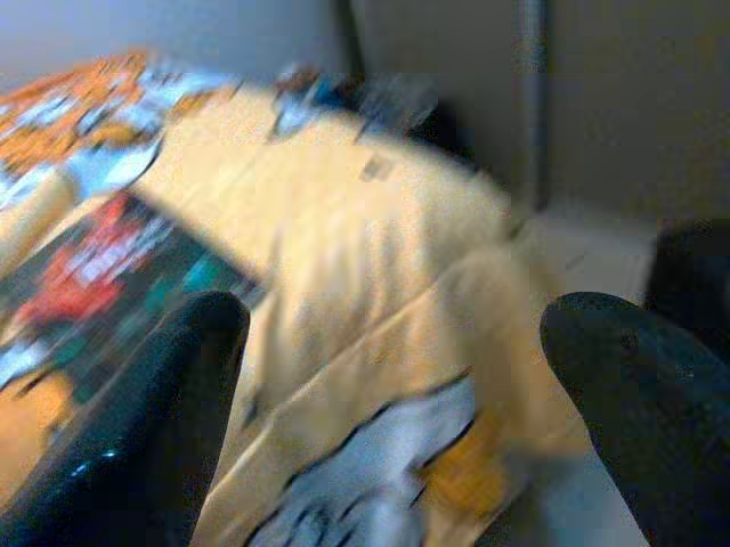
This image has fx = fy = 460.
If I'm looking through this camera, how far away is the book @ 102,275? 35.5 centimetres
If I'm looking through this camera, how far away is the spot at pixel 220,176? 41.5 centimetres
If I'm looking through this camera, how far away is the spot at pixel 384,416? 37.1 centimetres
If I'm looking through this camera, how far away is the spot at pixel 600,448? 8.5 centimetres
